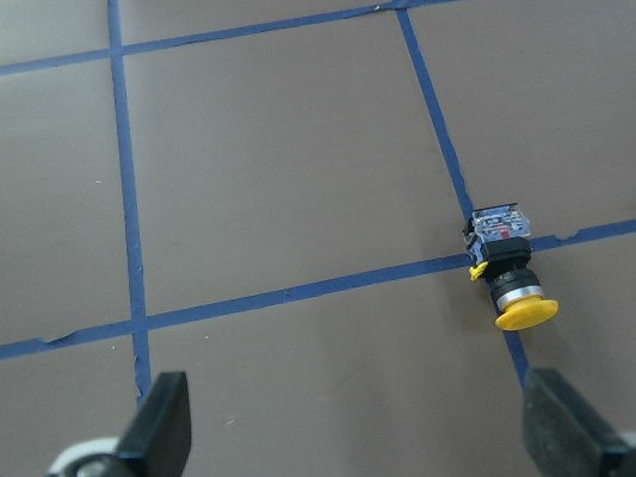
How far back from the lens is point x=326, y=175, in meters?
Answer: 0.414
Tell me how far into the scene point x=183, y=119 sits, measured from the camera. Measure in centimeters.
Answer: 43.5
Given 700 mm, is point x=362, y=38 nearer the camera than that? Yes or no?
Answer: Yes
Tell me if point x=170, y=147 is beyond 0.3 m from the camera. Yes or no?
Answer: Yes
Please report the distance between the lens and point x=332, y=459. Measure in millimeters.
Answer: 333
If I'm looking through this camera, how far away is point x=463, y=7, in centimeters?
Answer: 48.0
